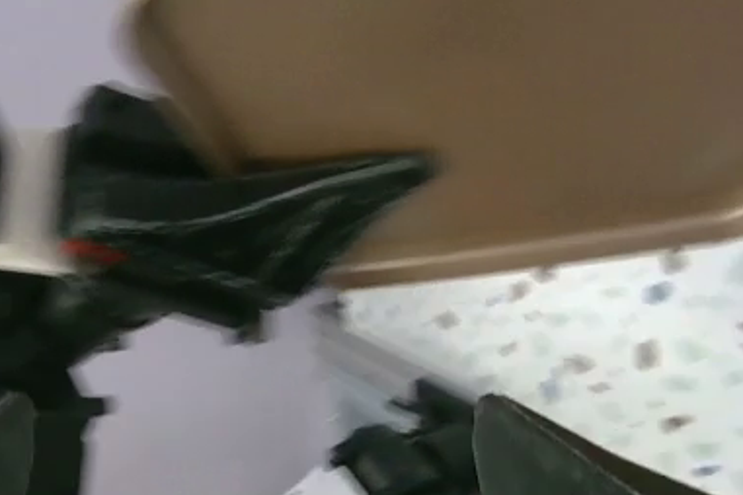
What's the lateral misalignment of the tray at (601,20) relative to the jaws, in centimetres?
Should be 9.2 centimetres right.
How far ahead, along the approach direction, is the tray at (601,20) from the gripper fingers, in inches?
I'd say 4.2 inches.
